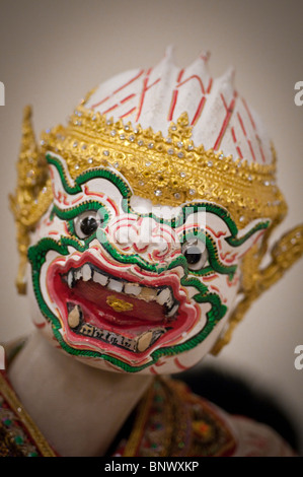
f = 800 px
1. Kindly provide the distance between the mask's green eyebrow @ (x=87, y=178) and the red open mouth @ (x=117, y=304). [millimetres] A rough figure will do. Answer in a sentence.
Taking depth into account, the mask's green eyebrow @ (x=87, y=178) and the red open mouth @ (x=117, y=304) are 127 mm apart.
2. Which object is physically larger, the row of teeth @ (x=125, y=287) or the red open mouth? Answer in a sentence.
Comparing the real dimensions of the red open mouth and the row of teeth @ (x=125, y=287), the bigger is the red open mouth.
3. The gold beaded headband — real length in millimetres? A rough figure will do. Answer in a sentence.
Lengthwise, the gold beaded headband comes in at around 253 mm.
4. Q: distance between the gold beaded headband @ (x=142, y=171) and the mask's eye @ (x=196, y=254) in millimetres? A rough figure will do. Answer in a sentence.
The mask's eye @ (x=196, y=254) lies at a distance from the gold beaded headband @ (x=142, y=171) of about 97 mm.
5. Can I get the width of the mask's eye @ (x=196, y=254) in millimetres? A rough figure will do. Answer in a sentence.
To grasp the mask's eye @ (x=196, y=254), the gripper must open about 28 mm.
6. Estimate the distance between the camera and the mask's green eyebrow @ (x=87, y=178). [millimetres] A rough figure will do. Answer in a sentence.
The mask's green eyebrow @ (x=87, y=178) lies at roughly 783 mm from the camera.
